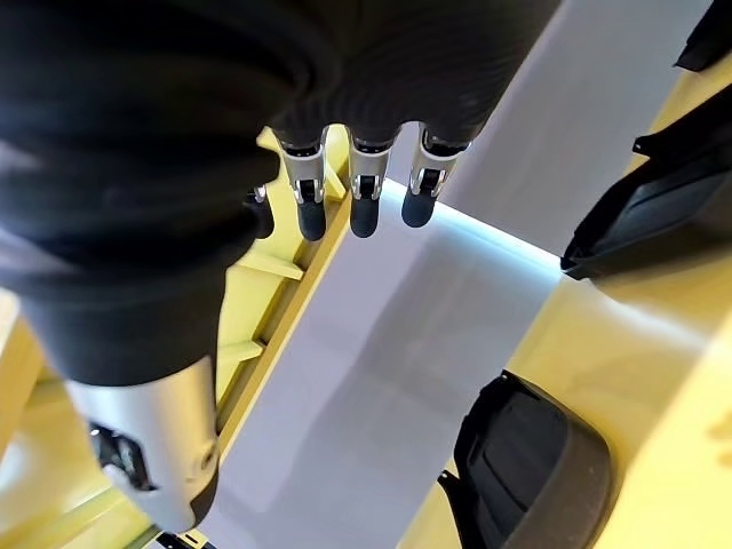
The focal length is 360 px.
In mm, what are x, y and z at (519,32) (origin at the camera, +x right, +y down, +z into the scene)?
(32, -49, 68)

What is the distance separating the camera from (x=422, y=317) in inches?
36.12

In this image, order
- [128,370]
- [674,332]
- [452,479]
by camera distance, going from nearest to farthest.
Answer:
[128,370] → [674,332] → [452,479]

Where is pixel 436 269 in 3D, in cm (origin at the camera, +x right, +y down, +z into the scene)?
(22.3, -5.8, 92.0)

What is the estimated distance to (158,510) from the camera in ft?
0.253

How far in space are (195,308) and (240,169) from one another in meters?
0.025

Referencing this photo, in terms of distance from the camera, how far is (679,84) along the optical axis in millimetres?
498

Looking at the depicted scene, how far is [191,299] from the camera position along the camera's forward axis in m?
0.061

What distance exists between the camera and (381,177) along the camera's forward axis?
0.162m

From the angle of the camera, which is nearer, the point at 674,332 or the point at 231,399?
the point at 674,332

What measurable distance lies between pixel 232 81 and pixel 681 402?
0.282 m

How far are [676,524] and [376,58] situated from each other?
0.244 m

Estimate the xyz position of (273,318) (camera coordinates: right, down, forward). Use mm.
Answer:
(-121, 43, 587)

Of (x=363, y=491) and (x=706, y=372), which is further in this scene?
(x=363, y=491)

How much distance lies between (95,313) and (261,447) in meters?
1.049

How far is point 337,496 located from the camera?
94.1 cm

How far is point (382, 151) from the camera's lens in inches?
5.66

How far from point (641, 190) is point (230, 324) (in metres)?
0.523

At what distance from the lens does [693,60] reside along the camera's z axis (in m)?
0.423

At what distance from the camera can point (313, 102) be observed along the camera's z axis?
0.253 ft

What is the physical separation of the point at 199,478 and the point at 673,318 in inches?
12.70

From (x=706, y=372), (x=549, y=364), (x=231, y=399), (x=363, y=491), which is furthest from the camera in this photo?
(x=363, y=491)

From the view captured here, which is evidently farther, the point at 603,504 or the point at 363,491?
the point at 363,491
